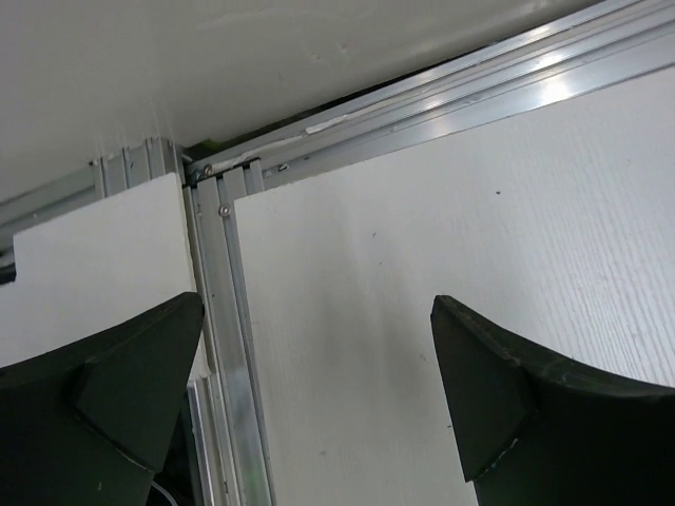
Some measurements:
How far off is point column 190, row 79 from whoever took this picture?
About 320mm.
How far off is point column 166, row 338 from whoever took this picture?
About 120mm.
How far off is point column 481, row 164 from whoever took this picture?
About 293mm.
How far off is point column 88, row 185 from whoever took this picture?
About 422mm.
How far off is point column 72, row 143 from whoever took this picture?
About 376mm.
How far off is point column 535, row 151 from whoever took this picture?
About 282mm.
